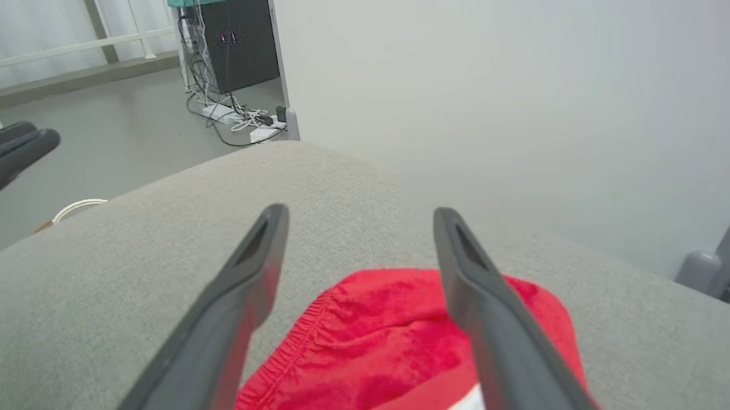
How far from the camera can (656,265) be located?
555mm

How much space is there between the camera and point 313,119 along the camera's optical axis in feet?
3.448

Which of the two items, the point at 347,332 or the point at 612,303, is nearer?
the point at 347,332

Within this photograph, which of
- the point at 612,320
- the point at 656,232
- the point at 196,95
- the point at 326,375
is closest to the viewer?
the point at 326,375

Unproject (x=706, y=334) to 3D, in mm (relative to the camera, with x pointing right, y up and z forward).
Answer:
(246, -94, 261)

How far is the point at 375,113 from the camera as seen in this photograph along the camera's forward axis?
859mm

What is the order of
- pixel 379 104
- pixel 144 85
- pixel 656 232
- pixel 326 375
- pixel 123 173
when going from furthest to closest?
1. pixel 144 85
2. pixel 123 173
3. pixel 379 104
4. pixel 656 232
5. pixel 326 375

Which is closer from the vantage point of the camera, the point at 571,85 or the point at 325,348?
the point at 325,348

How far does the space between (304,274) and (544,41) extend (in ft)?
1.599

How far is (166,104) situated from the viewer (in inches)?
84.40

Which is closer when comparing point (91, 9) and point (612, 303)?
point (612, 303)

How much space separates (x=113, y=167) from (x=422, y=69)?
4.896 feet

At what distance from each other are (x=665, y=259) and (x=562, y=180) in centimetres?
18.4

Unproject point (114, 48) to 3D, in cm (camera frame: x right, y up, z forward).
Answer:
(-166.7, 104.3, 241.3)

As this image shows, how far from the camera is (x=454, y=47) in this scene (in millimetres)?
646

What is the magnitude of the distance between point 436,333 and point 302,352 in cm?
8.3

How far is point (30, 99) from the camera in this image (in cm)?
227.4

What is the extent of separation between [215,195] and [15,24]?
8.799 ft

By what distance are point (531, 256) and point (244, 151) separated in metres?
0.431

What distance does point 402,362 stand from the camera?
210 millimetres

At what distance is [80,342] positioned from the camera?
0.910ft

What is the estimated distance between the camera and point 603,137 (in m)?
0.535

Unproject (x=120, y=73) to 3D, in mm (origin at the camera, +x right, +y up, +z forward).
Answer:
(-1705, 916, 2534)
